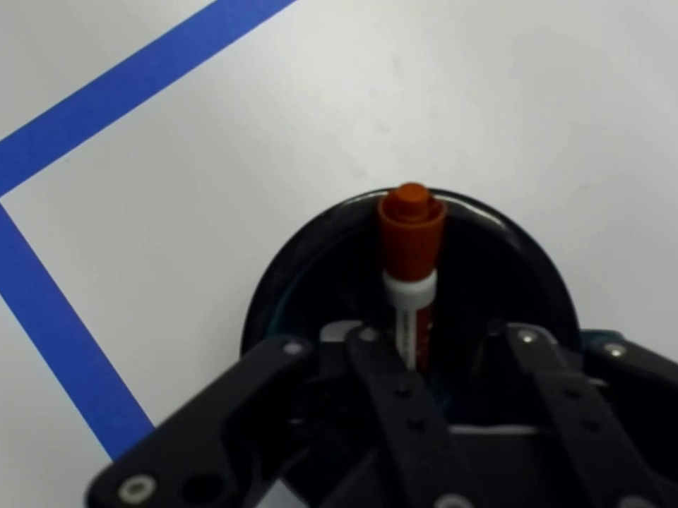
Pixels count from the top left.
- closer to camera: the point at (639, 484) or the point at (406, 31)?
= point at (639, 484)
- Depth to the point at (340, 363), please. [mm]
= 123
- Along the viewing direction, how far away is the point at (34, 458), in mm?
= 230
